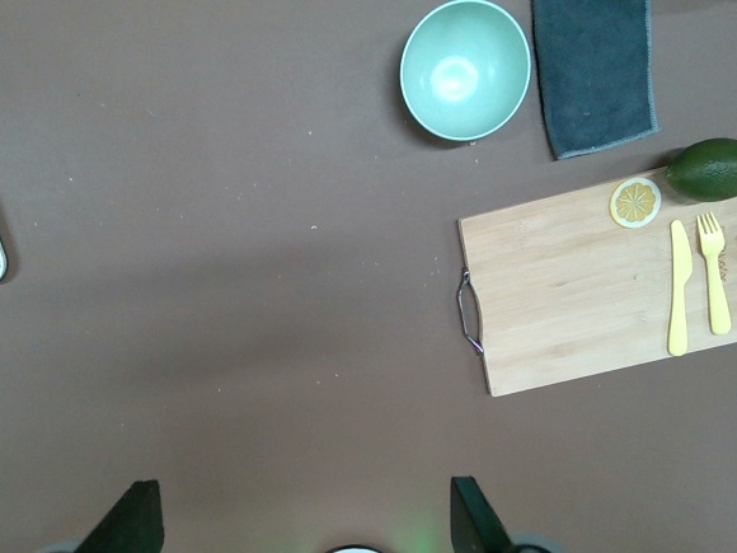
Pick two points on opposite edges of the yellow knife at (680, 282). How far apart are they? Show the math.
Real size ≈ 16.9 cm
Endpoints: (679, 355), (682, 223)
Apparent size = √((682 - 679)² + (355 - 223)²) = 132 px
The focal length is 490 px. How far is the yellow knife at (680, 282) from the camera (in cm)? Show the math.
Distance from the camera = focal length × real size / apparent size = 490 × 16.9 / 132 = 62.7 cm
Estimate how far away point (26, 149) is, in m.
0.566
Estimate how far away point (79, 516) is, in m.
0.705
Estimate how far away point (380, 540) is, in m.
0.716
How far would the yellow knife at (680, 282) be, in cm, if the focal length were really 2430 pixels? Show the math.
Distance from the camera = focal length × real size / apparent size = 2430 × 16.9 / 132 = 311.1 cm
